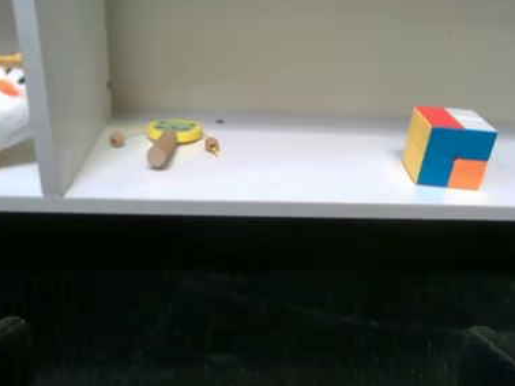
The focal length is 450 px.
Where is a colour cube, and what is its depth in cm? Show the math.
Location: (453, 138)
Endpoints: (445, 185), (454, 109)
Size in pixels = √((454 − 445)² + (185 − 109)²) = 77 px
Actual size ≈ 5.8 cm
Depth = focal length × actual size ÷ size in pixels = 450 × 5.8 ÷ 77 = 33.9 cm
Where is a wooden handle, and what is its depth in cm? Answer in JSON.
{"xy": [161, 152], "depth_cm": 36.0}
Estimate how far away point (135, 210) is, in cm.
30.5
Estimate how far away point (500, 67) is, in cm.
48.6
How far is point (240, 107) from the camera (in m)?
0.49
